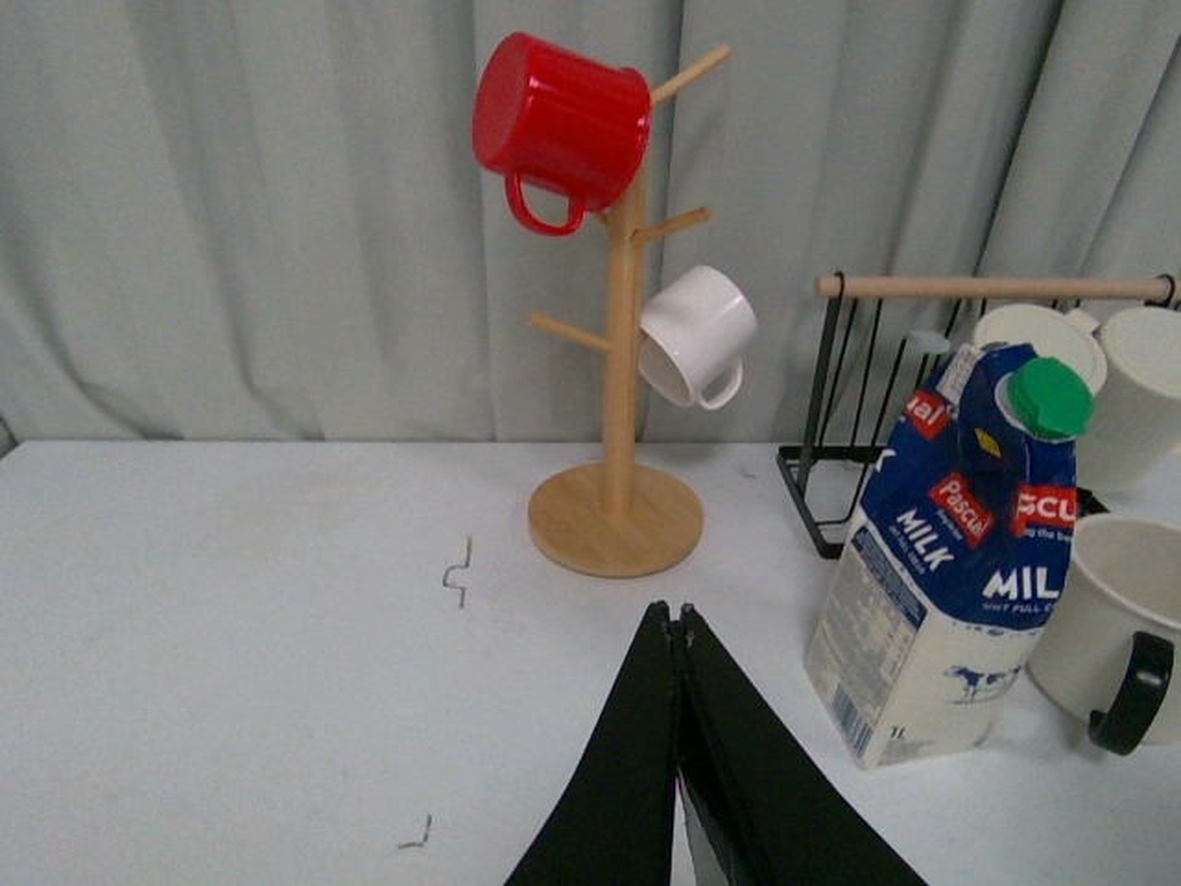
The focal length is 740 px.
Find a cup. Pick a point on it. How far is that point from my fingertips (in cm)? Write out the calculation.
Where the fingertips would meet: pixel (655, 609), depth ≈ 10.2 cm
Cup: pixel (698, 323), depth ≈ 45.7 cm
Forward = object depth − fingertip depth = 45.7 − 10.2 = 35.5 cm
Right of the fingertips ≈ 5.8 cm
Down from the fingertips ≈ -10.2 cm
Distance = √(forward² + right² + down²) = √(35.5² + 5.8² + (-10.2)²) = 37.4 cm
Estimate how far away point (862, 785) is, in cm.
36.3
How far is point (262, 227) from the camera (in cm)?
50.7
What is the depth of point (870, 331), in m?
0.544
